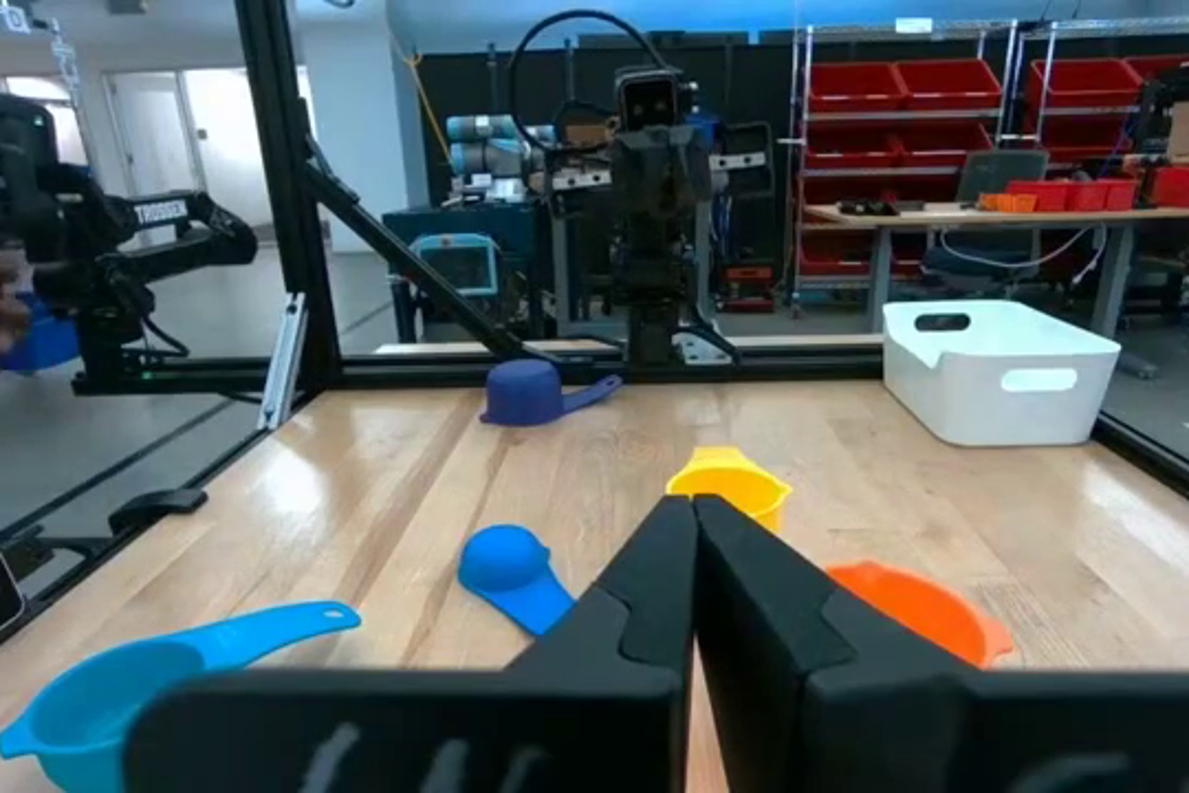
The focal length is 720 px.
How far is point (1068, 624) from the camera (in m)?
0.366
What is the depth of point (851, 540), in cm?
45.2
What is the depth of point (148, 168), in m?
4.743
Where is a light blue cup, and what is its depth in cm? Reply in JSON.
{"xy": [69, 728], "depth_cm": 28.4}
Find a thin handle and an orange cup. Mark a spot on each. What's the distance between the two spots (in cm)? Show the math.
Thin handle: pixel (254, 635), depth: about 32.7 cm
Orange cup: pixel (934, 613), depth: about 30.1 cm
Offset in the image plane: about 30.3 cm
Depth offset = 32.7 - 30.1 = 2.6 cm
Total distance = sqrt(offset in the image plane^2 + depth offset^2) = sqrt(30.3^2 + 2.6^2) = 30.4 cm
